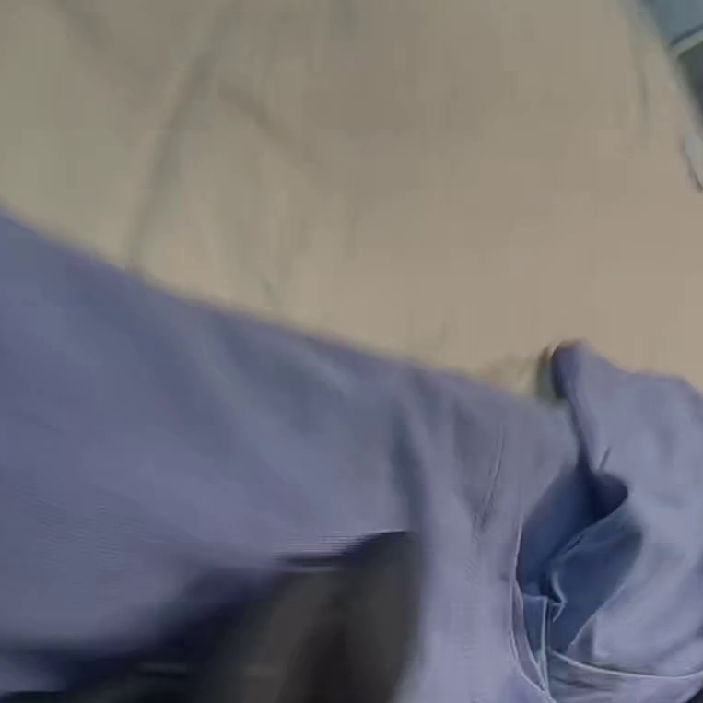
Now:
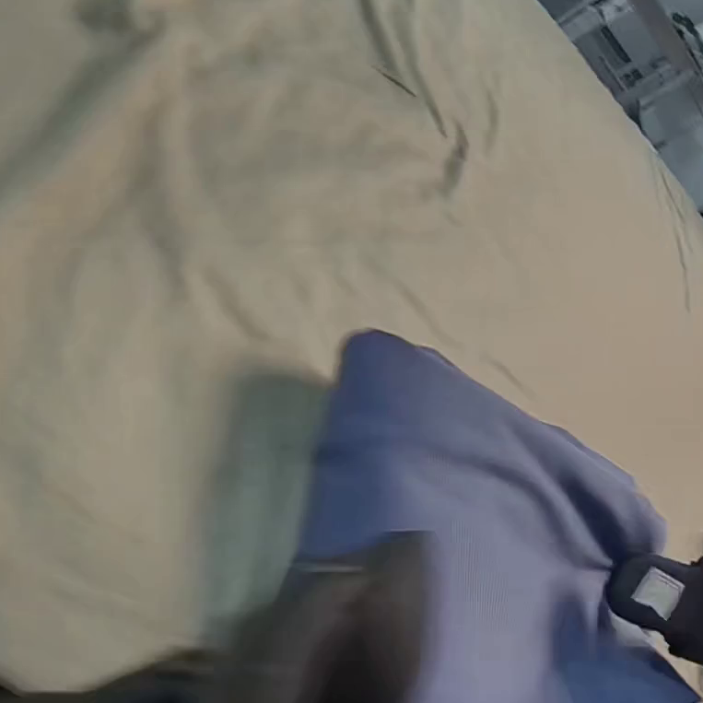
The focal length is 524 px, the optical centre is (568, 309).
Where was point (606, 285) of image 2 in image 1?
[513, 41]
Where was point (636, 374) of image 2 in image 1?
[559, 161]
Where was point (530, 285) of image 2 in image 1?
out of view
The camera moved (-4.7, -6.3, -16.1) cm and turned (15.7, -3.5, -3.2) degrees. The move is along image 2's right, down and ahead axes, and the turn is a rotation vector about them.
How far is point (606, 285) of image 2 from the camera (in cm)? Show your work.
Match in image 1: (513, 41)
Lens distortion: too large to triangulate
Depth ≈ 52.3 cm
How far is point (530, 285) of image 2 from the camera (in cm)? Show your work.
Match in image 1: out of view, so can't triangulate
Depth ≈ 38.0 cm
